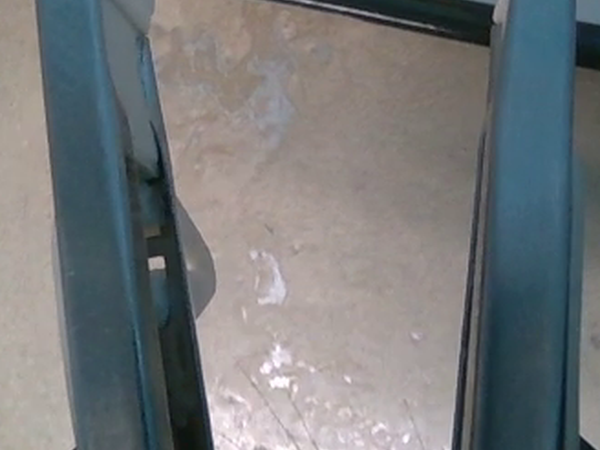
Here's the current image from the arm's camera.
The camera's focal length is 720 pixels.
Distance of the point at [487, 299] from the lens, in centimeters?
The point at [487, 299] sits about 6.6 cm away.

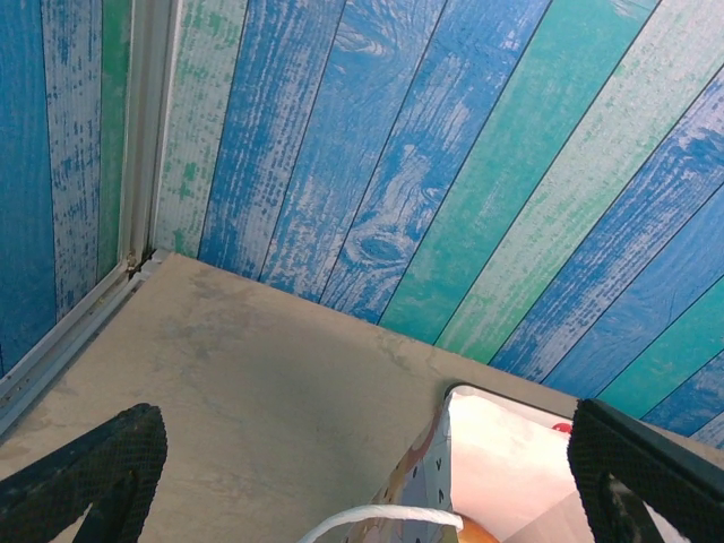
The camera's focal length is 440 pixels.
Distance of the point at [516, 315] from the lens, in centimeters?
The point at [516, 315] sits about 64.5 cm away.

